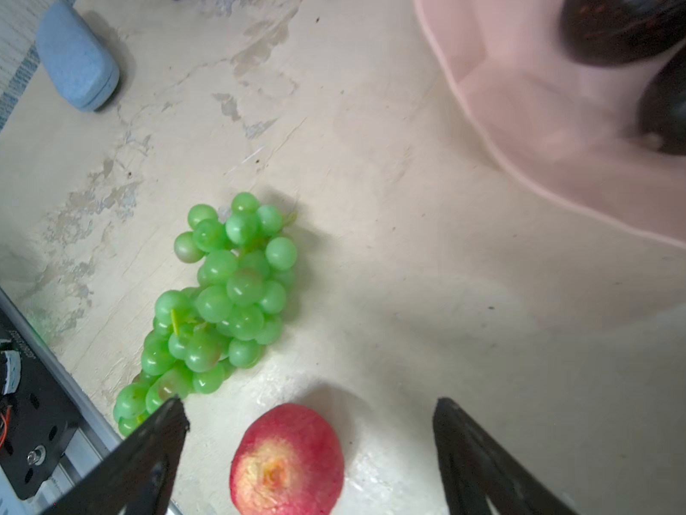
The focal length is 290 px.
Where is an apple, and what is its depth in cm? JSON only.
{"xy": [287, 459], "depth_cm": 13.1}
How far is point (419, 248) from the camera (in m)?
0.18
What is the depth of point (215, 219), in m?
0.17
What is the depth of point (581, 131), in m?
0.15
